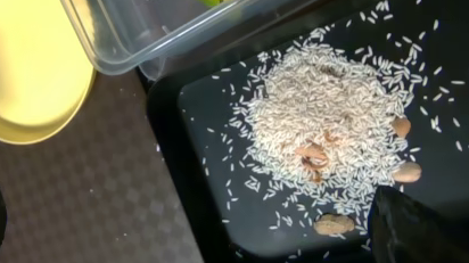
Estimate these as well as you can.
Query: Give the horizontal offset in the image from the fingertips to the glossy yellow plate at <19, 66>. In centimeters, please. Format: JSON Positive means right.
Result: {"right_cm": -16.6}
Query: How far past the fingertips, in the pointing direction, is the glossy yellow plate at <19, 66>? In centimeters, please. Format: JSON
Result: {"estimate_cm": 27.2}
